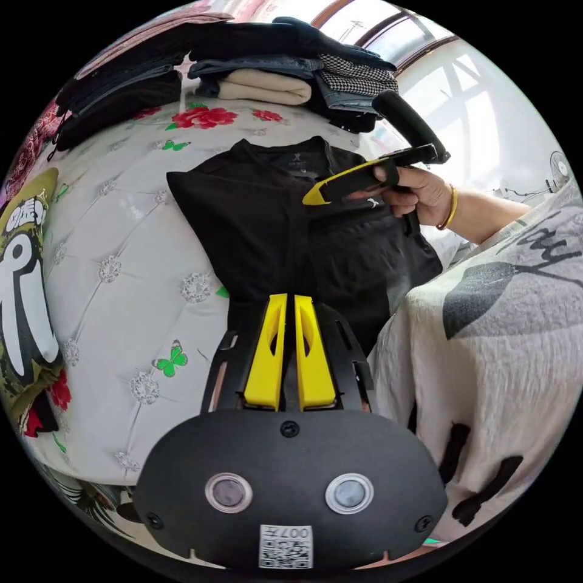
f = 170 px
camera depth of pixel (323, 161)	27.9 centimetres
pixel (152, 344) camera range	13.1 centimetres
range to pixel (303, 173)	25.5 centimetres
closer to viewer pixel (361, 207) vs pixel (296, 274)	pixel (296, 274)
